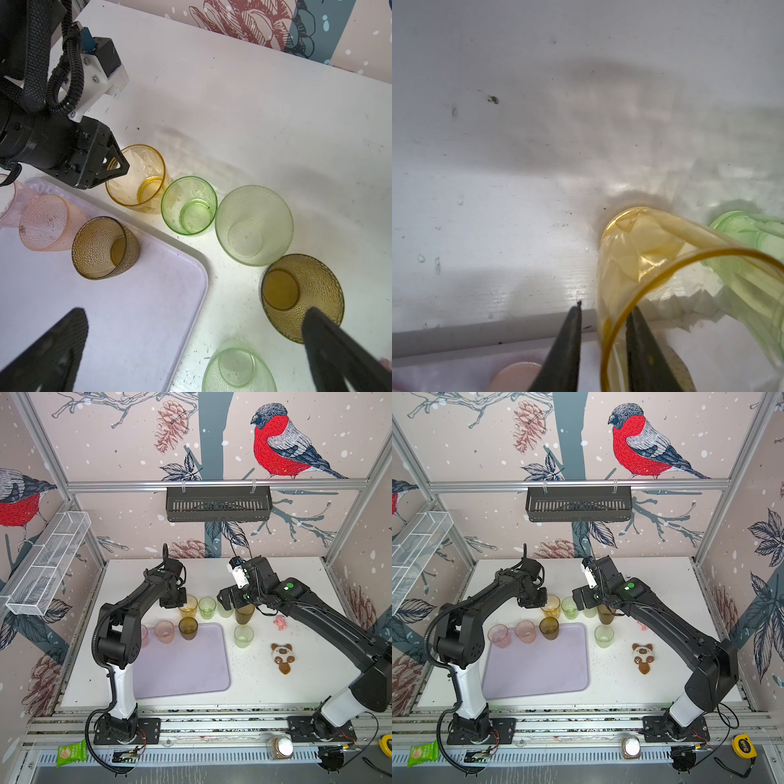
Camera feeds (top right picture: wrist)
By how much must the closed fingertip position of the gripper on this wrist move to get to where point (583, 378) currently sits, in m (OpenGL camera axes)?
(-0.009, -0.090, -0.089)

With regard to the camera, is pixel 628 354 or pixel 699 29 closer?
pixel 628 354

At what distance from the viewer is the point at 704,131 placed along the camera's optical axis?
5.97 inches

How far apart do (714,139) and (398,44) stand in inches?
7.96

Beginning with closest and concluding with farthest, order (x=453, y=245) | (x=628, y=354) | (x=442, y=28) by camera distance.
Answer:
(x=628, y=354) < (x=442, y=28) < (x=453, y=245)

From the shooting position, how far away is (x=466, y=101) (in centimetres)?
13.6

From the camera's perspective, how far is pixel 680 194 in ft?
0.53

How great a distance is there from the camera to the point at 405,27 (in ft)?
0.42

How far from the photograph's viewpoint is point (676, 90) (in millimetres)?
144

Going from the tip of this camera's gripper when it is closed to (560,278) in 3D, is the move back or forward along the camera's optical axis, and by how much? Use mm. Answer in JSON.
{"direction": "forward", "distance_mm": 71}

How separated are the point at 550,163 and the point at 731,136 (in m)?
0.13

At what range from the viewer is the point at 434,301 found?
0.16 m

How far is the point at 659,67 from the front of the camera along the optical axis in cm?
14.0

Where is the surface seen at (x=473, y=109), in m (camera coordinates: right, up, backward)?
(-0.068, 0.049, -0.137)

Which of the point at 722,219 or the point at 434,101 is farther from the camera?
the point at 722,219

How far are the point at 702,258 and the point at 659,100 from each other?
109mm

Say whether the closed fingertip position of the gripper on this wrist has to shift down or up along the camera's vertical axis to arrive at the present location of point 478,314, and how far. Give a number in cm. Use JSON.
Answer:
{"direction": "down", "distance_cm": 3.1}

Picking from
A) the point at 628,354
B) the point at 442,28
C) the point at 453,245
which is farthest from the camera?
the point at 453,245

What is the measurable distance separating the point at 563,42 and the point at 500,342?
0.653 ft

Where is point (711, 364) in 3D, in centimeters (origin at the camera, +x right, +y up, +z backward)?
(11.1, -14.1, -19.3)

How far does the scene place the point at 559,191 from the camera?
0.15m

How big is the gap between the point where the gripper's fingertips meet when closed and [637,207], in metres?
0.08

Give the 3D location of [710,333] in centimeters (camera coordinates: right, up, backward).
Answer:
(10.7, -11.2, -18.7)

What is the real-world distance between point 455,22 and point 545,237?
0.427 feet

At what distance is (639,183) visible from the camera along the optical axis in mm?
156

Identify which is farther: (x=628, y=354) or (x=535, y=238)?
(x=535, y=238)

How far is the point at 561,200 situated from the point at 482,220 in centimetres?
5.3
